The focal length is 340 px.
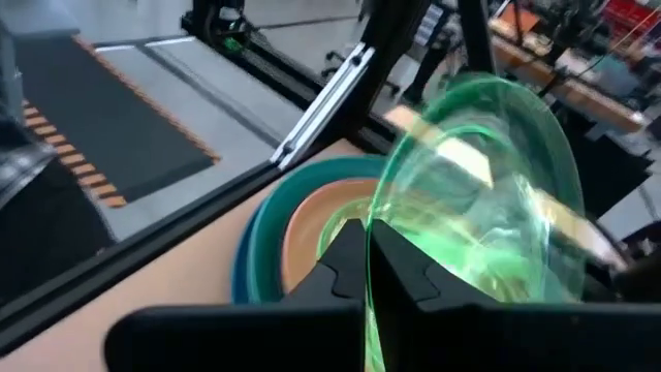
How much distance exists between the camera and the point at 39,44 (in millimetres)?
1423

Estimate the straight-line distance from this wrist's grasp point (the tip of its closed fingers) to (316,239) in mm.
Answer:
110

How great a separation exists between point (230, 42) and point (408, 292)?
0.450m

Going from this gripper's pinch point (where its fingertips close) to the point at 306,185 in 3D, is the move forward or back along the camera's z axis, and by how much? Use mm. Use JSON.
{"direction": "forward", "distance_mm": 129}

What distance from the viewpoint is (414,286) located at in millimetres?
65

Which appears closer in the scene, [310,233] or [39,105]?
[310,233]

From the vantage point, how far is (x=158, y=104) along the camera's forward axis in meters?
1.388

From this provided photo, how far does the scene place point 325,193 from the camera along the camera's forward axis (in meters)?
0.238

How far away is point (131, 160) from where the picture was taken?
3.743 ft

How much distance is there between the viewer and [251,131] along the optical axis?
1.463 metres

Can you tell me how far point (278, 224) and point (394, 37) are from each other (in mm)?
234

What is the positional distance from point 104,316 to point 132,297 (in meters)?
0.016

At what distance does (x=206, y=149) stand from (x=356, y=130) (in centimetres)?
106.1

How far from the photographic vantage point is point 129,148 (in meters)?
1.180

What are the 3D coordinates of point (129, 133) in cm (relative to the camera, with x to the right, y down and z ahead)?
(-73.4, -19.5, 123.0)

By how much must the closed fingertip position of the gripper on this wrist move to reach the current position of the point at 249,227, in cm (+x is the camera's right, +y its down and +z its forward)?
(-6.0, 0.7, 10.1)

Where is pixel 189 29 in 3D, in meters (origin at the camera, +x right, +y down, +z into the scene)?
(-0.184, -0.208, 0.441)

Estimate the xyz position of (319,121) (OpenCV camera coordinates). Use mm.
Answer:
(-9, -62, 319)

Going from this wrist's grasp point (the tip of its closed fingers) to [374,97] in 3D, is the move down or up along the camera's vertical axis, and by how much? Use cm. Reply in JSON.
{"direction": "up", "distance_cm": 11.6}

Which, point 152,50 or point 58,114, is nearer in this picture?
point 58,114

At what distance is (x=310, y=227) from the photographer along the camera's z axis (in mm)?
218

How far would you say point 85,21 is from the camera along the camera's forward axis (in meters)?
1.668

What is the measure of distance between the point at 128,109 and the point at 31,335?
1.387 metres

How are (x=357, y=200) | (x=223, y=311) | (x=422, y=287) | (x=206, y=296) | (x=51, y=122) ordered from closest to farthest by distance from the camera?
(x=223, y=311) → (x=422, y=287) → (x=206, y=296) → (x=357, y=200) → (x=51, y=122)

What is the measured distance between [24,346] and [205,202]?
0.124m

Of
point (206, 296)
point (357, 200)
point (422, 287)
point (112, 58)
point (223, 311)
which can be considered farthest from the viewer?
point (112, 58)
